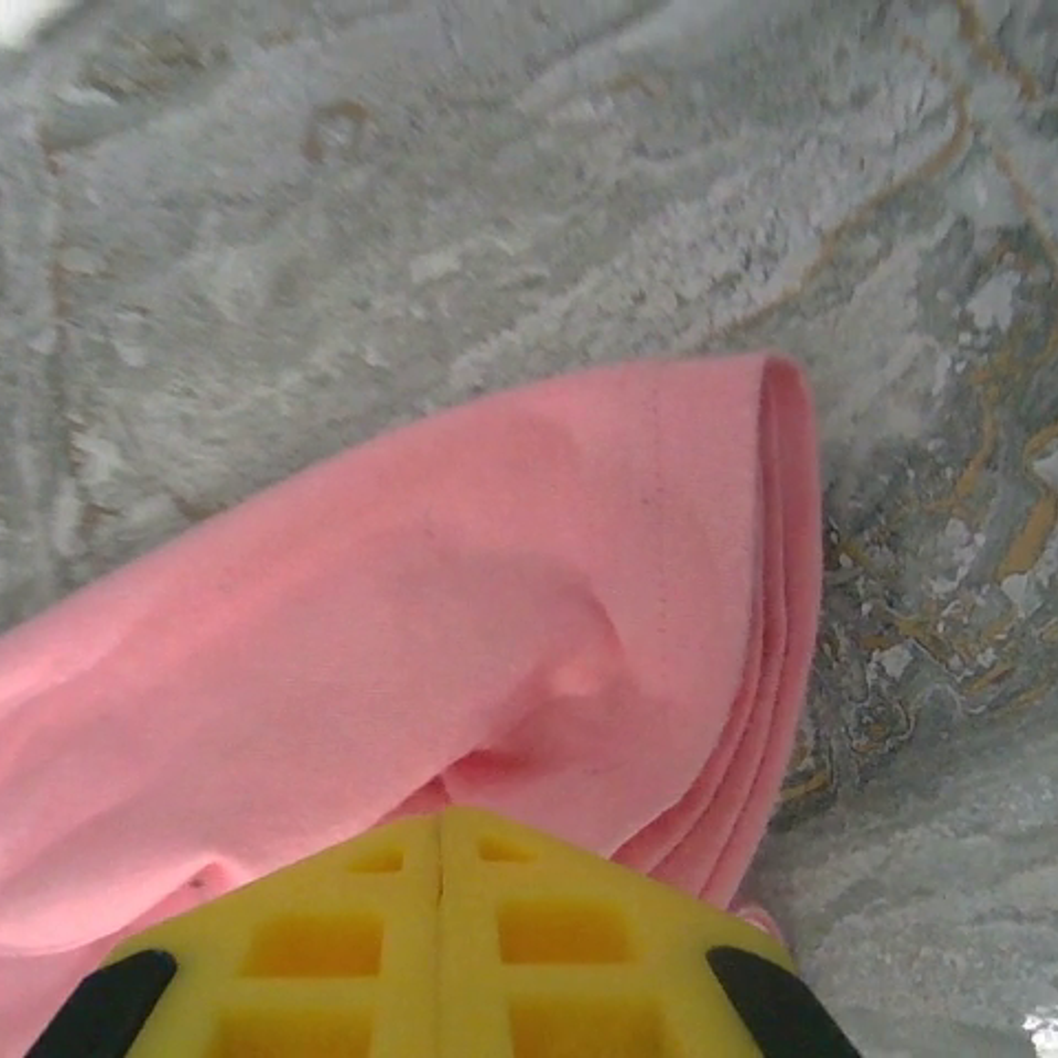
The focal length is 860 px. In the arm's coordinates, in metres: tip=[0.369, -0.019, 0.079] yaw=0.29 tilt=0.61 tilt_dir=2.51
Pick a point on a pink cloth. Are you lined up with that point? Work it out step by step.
Pink cloth: at (532, 607)
Spot straight below the gripper: (565, 749)
Gap right in the picture ≈ -0.005 m
Gap up in the picture ≈ 0.023 m
Picture right, in the arm's axes = (cos(yaw), sin(yaw)) = (cos(0.29), sin(0.29)) = (0.958, 0.286)
Picture up, in the arm's axes = (-sin(yaw), cos(yaw)) = (-0.286, 0.958)
Move = gap right * picture right + gap up * picture up = -0.005 * (0.958, 0.286) + 0.023 * (-0.286, 0.958) = (-0.011, 0.021) m
New position = tip + move = (0.369, -0.019) + (-0.011, 0.021) = (0.358, 0.002) m
Length of the move = sqrt((-0.011)^2 + 0.021^2) = 0.024 m
Lined up (within 0.02 m)? 0.024 >= 0.02, so no
